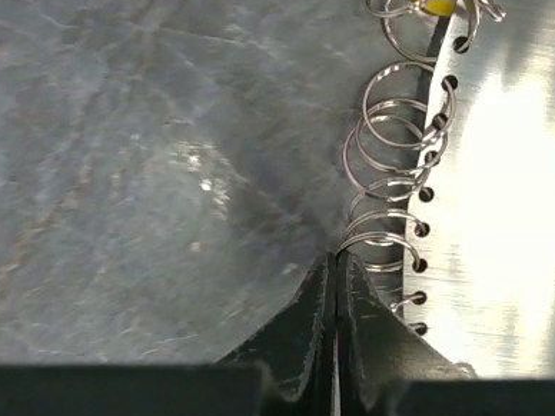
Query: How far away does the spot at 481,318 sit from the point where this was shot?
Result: 15.5 centimeters
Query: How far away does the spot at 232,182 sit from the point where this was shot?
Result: 14.9 centimeters
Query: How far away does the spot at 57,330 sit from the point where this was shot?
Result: 16.5 centimeters
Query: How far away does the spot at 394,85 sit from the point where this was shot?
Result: 13.9 centimeters
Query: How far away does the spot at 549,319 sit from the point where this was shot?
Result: 15.4 centimeters
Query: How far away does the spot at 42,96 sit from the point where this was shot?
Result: 14.5 centimeters
